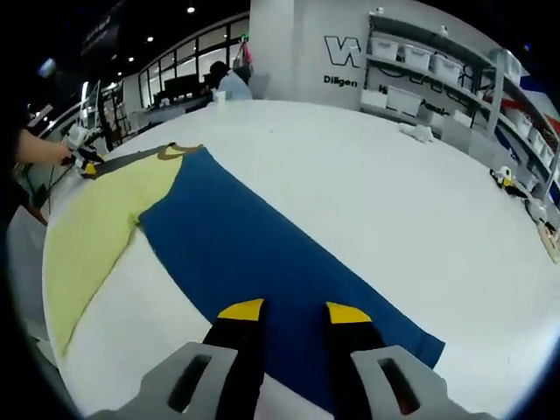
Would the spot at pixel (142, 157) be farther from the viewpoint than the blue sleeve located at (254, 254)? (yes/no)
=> Yes
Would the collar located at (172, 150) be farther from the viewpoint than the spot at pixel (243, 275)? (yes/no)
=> Yes
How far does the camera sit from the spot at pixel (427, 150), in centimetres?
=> 41.6 centimetres
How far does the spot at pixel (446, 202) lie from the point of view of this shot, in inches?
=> 8.8 inches
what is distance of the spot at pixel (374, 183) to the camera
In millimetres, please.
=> 245 millimetres
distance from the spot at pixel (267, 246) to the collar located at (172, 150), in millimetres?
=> 344 millimetres
